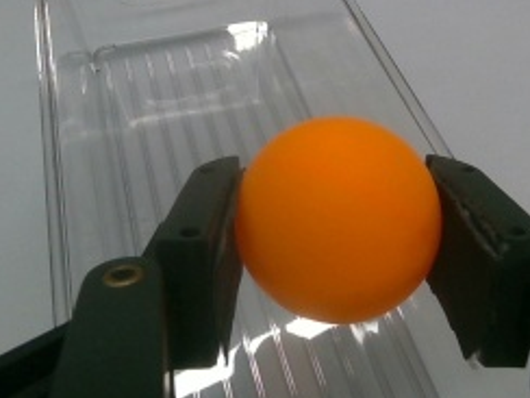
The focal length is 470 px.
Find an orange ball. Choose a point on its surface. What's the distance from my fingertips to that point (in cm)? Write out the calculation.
Where the fingertips would meet: pixel (327, 196), depth ≈ 11.4 cm
Orange ball: pixel (339, 203), depth ≈ 7.2 cm
Ahead = object depth − fingertip depth = 7.2 − 11.4 = -4.2 cm
Right of the fingertips ≈ -0.2 cm
Down from the fingertips ≈ -0.2 cm
Total distance = √(ahead² + right² + down²) = √((-4.2)² + (-0.2)² + (-0.2)²) = 4.2 cm
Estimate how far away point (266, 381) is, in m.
0.160
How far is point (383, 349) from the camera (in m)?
0.167
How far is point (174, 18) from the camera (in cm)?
25.3
